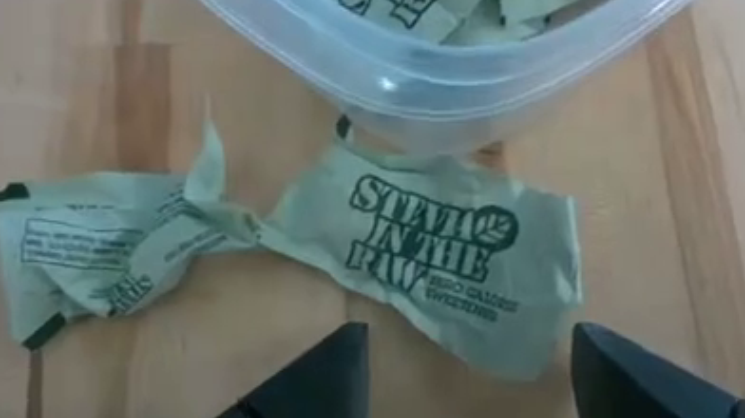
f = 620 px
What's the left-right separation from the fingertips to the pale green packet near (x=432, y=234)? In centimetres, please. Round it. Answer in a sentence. Measured left/right from the fingertips, the pale green packet near (x=432, y=234) sits 1 cm to the left.
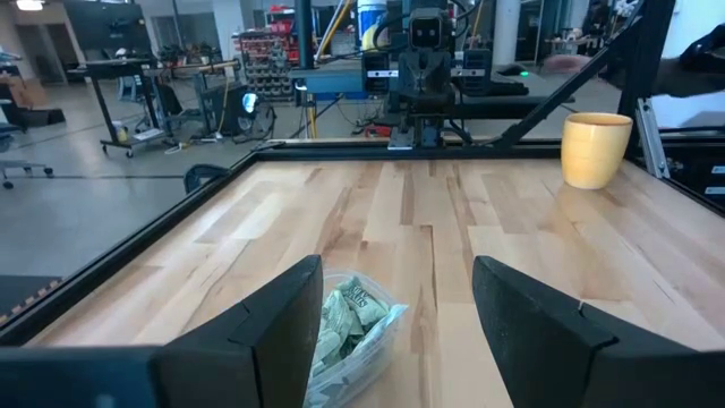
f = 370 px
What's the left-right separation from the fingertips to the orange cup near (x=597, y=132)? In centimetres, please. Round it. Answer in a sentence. Measured left/right from the fingertips, the orange cup near (x=597, y=132) sits 26 cm to the right.
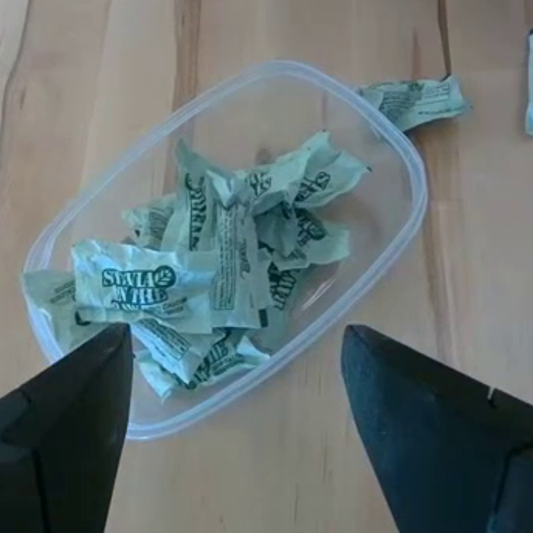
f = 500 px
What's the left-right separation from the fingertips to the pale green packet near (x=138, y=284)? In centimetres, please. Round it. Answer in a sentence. Measured left/right from the fingertips, the pale green packet near (x=138, y=284) sits 3 cm to the left.
